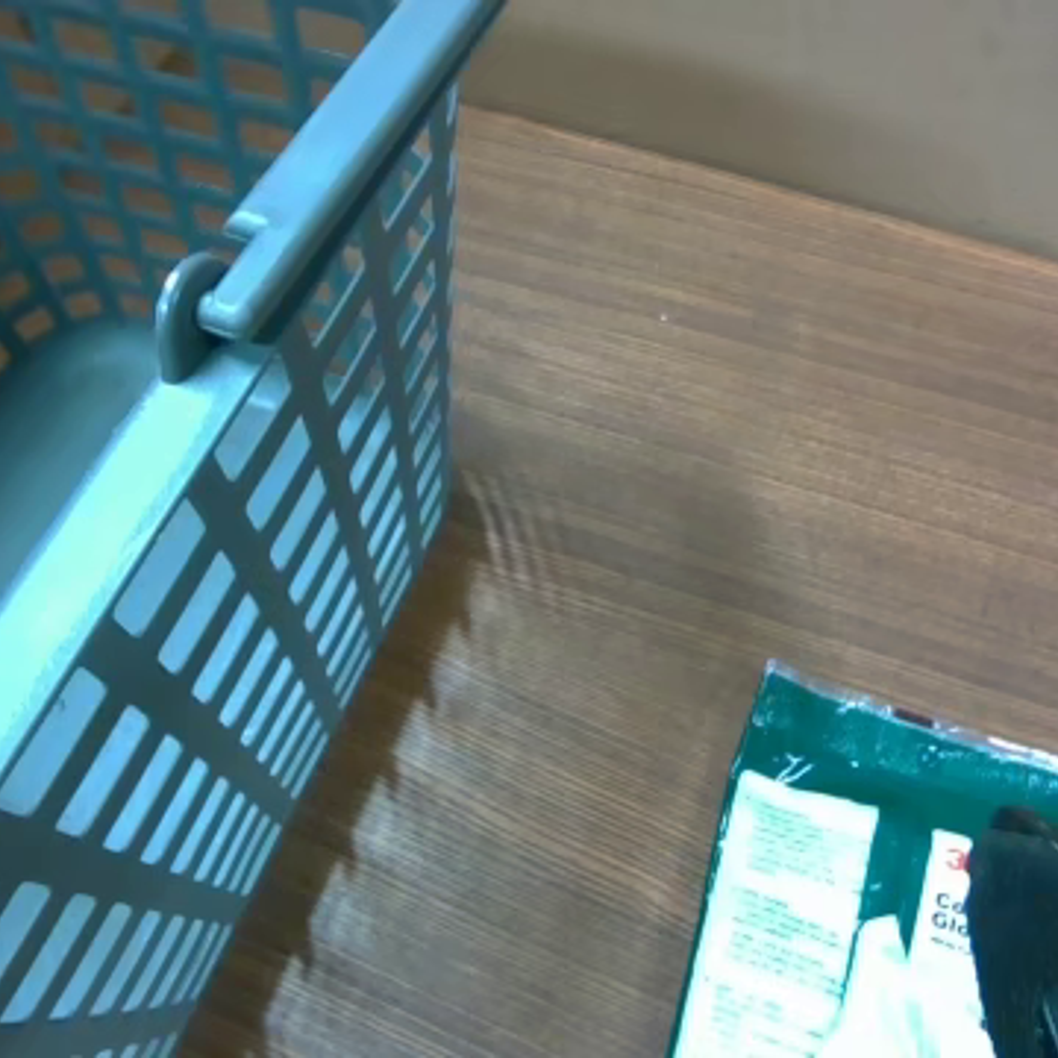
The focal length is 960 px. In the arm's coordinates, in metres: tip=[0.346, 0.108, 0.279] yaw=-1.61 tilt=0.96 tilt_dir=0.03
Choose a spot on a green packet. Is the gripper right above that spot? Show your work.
Green packet: pixel (865, 792)
Going straight down, the gripper lands at: (541, 1004)
Offset right in the image ≈ 0.126 m
Offset up in the image ≈ 0.073 m
Image right, in the arm's axes = (cos(yaw), sin(yaw)) = (cos(-1.61), sin(-1.61)) = (-0.039, -0.999)
Image up, in the arm's axes = (-sin(yaw), cos(yaw)) = (0.999, -0.039)
Move = offset right × image right + offset up × image up = 0.126 × (-0.039, -0.999) + 0.073 × (0.999, -0.039) = (0.068, -0.129) m
New position = tip + move = (0.346, 0.108) + (0.068, -0.129) = (0.414, -0.021) m
Distance to move = √(0.068² + (-0.129)²) = 0.146 m
Lined up (within 0.02 m)? 0.146 ≥ 0.02, so no
